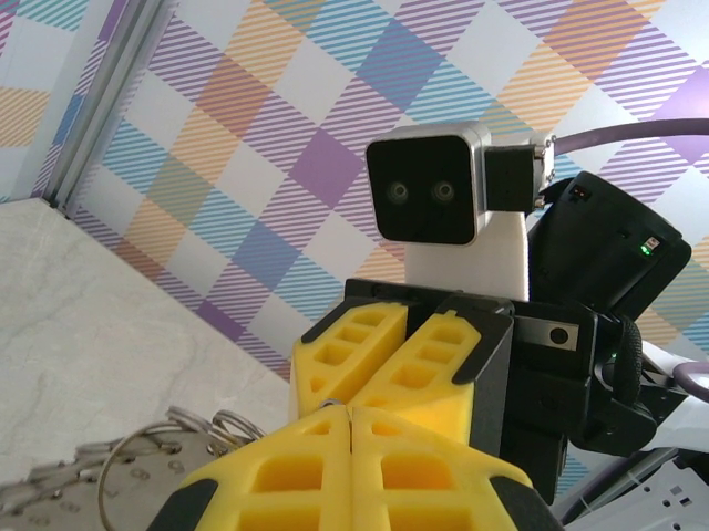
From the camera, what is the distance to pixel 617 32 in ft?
1.791

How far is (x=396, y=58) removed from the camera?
598 mm

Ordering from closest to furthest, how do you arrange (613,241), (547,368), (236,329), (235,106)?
(547,368), (613,241), (235,106), (236,329)

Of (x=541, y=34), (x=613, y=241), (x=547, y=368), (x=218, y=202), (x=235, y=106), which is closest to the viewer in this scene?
(x=547, y=368)

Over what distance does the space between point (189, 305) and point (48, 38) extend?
43.2 cm

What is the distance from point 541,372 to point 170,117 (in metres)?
0.680

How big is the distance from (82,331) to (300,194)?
35.0 cm

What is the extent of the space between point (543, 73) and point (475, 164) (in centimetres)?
52.8

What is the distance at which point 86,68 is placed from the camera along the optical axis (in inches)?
24.24

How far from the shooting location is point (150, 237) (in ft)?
2.424

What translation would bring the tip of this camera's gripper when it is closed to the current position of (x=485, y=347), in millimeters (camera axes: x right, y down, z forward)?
(39, -12, 31)

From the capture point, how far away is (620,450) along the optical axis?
0.751ft

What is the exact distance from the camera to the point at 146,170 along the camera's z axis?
70.5cm

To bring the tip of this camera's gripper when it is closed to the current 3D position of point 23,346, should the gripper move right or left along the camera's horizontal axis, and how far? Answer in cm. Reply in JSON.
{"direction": "left", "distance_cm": 34.8}

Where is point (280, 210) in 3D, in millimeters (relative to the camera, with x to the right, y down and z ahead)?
(-107, -89, 690)

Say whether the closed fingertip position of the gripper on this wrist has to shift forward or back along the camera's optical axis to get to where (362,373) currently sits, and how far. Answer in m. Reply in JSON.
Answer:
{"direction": "forward", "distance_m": 0.034}

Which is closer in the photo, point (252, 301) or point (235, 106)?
point (235, 106)

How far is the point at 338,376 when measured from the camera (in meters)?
0.118

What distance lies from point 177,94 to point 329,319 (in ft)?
2.086

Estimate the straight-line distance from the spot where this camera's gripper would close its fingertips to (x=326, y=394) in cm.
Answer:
2.0

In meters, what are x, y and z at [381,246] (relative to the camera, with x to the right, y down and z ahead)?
(0.052, -0.032, 0.681)

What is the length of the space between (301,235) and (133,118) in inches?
12.73

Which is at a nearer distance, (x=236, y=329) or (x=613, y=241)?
(x=613, y=241)

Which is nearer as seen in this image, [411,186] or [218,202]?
[411,186]

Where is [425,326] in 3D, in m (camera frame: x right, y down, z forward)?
(0.025, 0.019, 0.139)

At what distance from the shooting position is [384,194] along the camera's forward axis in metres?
0.166

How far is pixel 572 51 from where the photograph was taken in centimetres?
56.1
